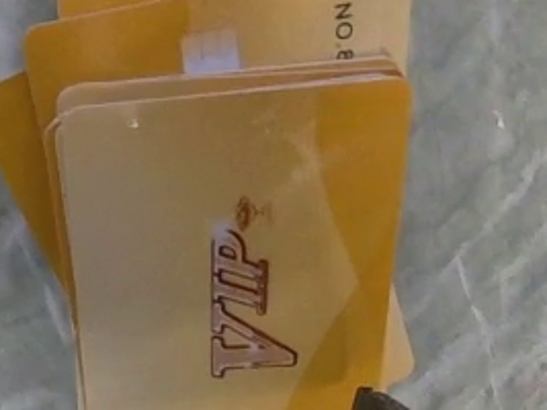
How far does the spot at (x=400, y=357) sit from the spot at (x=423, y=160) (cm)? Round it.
4
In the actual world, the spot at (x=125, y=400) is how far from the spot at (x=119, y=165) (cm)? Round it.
4
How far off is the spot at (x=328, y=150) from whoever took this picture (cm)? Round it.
14
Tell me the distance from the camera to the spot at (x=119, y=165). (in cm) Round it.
13
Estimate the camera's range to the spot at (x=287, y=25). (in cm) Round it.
14
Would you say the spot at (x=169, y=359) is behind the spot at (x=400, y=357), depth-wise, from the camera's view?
nope
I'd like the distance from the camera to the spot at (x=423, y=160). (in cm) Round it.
16
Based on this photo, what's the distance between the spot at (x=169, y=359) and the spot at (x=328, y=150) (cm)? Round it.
4
